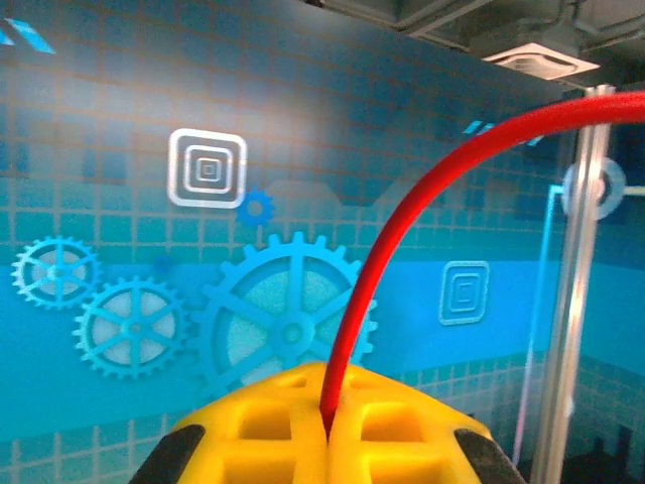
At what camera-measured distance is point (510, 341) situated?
2.504 ft

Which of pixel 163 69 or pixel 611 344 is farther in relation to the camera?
pixel 611 344

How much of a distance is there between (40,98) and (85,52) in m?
0.06

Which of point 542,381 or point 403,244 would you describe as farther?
point 542,381

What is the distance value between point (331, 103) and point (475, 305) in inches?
17.28

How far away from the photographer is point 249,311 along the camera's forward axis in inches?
20.59

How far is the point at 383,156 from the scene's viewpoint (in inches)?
22.94

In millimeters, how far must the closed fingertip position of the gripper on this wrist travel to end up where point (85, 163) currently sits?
427

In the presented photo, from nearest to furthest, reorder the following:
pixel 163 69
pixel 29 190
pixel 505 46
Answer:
pixel 29 190 → pixel 163 69 → pixel 505 46

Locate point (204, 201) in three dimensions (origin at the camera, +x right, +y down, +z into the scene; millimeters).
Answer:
(-144, -49, 478)

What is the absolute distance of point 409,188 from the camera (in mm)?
611

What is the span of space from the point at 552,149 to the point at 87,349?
0.82 m

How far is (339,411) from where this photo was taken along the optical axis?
0.07 metres

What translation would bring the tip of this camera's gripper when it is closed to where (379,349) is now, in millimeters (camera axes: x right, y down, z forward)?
(90, 139, 536)

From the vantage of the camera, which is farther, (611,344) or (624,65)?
(624,65)

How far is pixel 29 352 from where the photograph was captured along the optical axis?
41.5 cm

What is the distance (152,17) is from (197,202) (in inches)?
8.11

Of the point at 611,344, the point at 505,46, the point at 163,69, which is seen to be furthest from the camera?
the point at 505,46

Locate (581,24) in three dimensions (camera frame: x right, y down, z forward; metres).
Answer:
(2.046, -1.713, 3.071)

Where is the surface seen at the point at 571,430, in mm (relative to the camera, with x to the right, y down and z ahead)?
(521, 394, 810)

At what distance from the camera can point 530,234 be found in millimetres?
747

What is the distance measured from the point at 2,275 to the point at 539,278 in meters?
0.85

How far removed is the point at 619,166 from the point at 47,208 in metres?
0.91

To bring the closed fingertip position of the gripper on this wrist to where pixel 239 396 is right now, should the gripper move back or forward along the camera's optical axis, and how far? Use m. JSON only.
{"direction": "back", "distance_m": 0.020}

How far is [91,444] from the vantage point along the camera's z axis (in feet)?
1.49

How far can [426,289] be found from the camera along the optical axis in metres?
0.66

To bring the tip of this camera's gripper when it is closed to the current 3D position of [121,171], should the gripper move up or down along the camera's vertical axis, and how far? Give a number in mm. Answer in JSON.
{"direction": "up", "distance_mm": 111}
